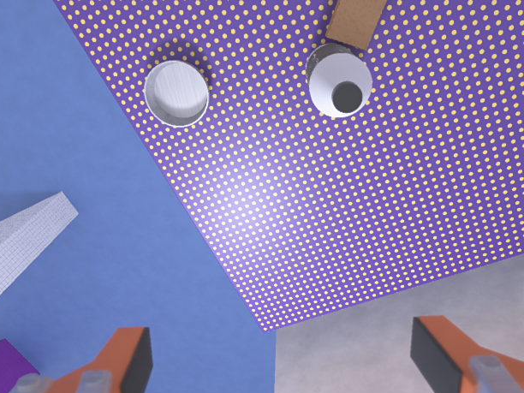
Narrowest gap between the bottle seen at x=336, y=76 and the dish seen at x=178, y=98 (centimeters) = 14.0
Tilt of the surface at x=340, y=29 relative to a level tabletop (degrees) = 0
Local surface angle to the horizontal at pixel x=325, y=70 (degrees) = 60
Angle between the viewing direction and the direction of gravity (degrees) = 26
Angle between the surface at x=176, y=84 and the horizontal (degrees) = 0
